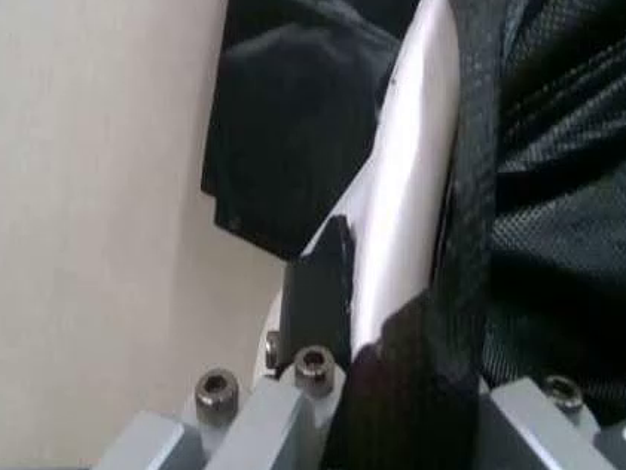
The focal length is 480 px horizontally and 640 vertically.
distance from camera to the surface at [197, 299] - 49.6 cm
front-most of the surface at [240, 139], the surface at [243, 348] - the surface at [240, 139]
shallower of the surface at [226, 76] and the surface at [42, 307] - the surface at [226, 76]
range the surface at [240, 139] to the surface at [42, 307] - 23.6 cm
distance camera to the surface at [299, 122] - 35.4 cm
depth reading for the surface at [43, 134] - 38.1 cm
